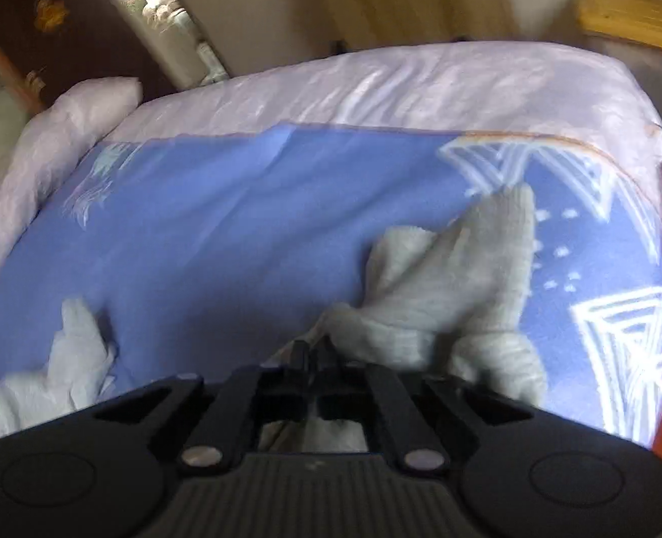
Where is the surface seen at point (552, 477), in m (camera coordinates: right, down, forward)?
(0.037, 0.035, 0.048)

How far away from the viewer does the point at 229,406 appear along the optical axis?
72 millimetres

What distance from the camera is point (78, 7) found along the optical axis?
4.869 feet

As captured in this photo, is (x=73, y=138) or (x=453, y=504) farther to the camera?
(x=73, y=138)

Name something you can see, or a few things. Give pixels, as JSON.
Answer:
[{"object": "pants", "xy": [451, 288]}]

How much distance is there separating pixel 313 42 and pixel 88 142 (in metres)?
0.98

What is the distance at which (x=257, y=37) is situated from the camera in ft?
4.58

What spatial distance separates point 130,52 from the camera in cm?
187.2

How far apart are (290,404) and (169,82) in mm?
2667

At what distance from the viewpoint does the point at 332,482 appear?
53 millimetres

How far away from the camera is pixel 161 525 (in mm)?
39

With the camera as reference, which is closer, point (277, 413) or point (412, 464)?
point (412, 464)

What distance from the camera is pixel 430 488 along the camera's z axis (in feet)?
0.16

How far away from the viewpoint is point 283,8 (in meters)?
1.20

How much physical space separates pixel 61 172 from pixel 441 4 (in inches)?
33.74

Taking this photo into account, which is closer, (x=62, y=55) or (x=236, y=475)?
(x=236, y=475)

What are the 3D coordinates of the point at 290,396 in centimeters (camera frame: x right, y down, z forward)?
(-0.9, 3.1, 8.7)
